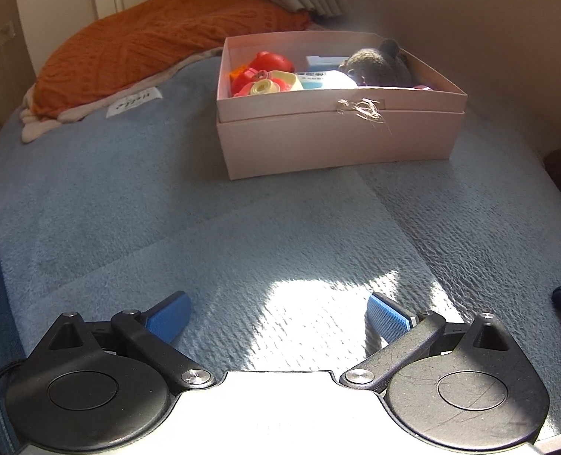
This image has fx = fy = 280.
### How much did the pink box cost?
The photo doesn't show what the pink box cost, so I can't tell.

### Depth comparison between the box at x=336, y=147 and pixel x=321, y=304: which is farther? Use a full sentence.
Of the box at x=336, y=147 and pixel x=321, y=304, the more distant from the viewpoint is the box at x=336, y=147.

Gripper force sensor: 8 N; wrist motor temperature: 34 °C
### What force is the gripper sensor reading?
The gripper force sensor is reading 8 N.

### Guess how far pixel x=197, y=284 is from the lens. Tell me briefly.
The range from the camera to pixel x=197, y=284 is 15.4 cm.

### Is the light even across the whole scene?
No, there's a bright sunlit patch near the gripper.

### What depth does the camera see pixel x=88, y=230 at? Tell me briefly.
The distance between the lens and pixel x=88, y=230 is 17.9 cm.

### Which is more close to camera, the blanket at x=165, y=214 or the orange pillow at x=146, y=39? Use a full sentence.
In the depth comparison of the blanket at x=165, y=214 and the orange pillow at x=146, y=39, the closer one is the blanket.

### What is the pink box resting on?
A blue, textured cover.

